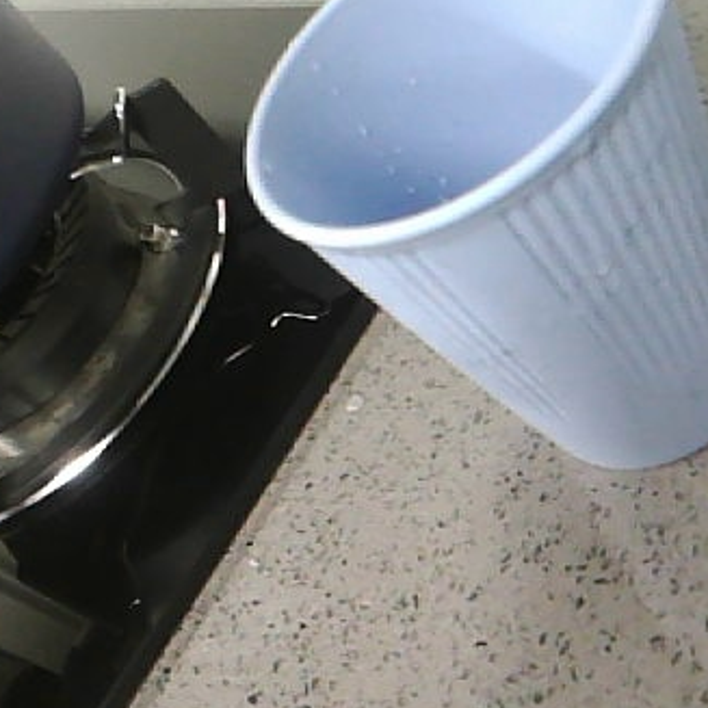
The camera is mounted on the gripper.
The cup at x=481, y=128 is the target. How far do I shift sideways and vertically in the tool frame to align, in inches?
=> right: 0.8 in; up: 1.4 in
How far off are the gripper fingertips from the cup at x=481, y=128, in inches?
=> about 5.2 in
